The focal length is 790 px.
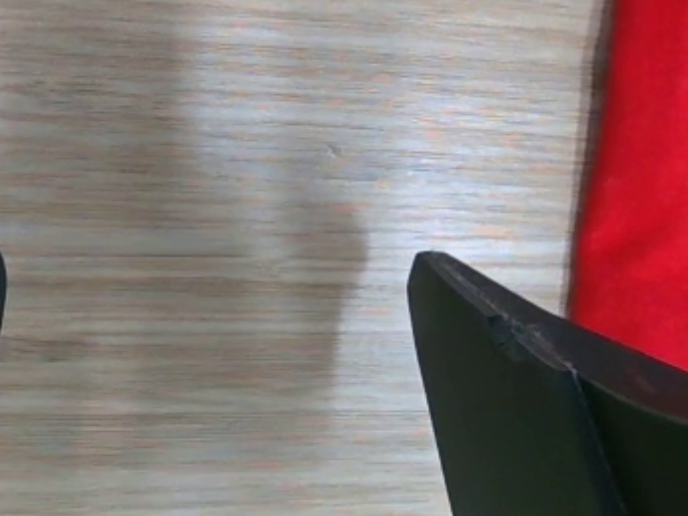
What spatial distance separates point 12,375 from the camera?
0.506ft

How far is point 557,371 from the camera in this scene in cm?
9.6

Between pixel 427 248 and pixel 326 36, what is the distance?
0.167 feet

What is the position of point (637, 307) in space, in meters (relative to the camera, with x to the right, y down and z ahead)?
(0.066, 0.011, 0.191)

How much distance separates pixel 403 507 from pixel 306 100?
3.70 inches

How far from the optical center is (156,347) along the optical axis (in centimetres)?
16.2

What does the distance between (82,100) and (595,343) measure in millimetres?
102

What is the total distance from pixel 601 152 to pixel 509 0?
40 millimetres

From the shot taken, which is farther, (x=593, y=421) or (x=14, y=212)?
(x=14, y=212)

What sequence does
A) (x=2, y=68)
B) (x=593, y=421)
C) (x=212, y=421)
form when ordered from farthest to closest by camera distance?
(x=212, y=421) → (x=2, y=68) → (x=593, y=421)

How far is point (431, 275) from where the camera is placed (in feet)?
0.473

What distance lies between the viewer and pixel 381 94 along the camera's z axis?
0.166 metres

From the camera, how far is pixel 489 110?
0.572 feet

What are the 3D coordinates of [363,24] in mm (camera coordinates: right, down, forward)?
(4, -49, 162)

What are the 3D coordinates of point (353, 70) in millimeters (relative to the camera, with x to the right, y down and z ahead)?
(2, -39, 164)

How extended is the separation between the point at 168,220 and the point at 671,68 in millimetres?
116

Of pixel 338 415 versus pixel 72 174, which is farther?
pixel 338 415

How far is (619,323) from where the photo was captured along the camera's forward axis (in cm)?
19.0

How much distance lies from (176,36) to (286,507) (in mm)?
104

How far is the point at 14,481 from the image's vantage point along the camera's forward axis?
0.158 m

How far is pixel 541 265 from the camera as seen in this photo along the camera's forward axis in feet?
0.606

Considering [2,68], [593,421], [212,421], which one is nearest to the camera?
[593,421]
